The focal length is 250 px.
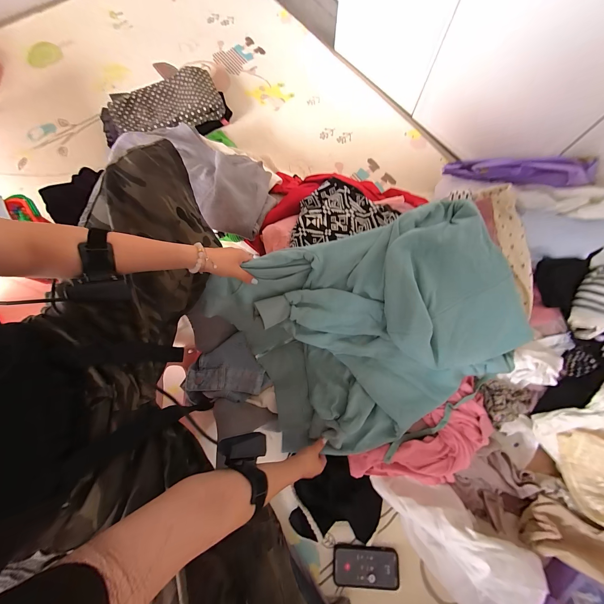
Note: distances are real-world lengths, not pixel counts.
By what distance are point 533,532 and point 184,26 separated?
2175mm

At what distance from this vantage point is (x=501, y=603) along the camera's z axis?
0.514m

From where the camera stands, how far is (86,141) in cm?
99.0

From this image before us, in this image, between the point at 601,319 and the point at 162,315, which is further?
the point at 601,319

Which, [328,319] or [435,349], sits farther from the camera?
[328,319]

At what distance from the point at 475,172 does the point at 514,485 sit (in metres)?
0.742

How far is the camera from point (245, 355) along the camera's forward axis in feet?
2.091

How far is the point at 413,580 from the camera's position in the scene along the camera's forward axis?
616 millimetres

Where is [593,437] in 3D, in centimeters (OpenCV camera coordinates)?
(64.4, 29.9, 56.2)

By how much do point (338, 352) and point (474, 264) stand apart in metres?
0.311

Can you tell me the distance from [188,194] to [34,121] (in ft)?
3.640

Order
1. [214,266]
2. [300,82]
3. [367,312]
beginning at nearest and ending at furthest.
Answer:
[214,266]
[367,312]
[300,82]

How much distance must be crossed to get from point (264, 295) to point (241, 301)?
0.159ft

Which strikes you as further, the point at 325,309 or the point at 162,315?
the point at 325,309

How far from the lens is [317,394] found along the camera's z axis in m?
0.588

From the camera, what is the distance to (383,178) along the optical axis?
88.2 centimetres

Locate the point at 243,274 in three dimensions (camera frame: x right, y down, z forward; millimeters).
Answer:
(-113, -53, 490)

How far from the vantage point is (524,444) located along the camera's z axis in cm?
66.1

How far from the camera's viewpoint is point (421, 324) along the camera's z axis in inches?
17.76

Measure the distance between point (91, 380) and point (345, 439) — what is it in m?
0.505

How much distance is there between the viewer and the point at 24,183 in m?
0.951

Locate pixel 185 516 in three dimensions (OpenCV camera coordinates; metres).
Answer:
(-0.115, 0.212, 0.252)

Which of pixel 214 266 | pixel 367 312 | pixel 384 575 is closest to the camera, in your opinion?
pixel 214 266
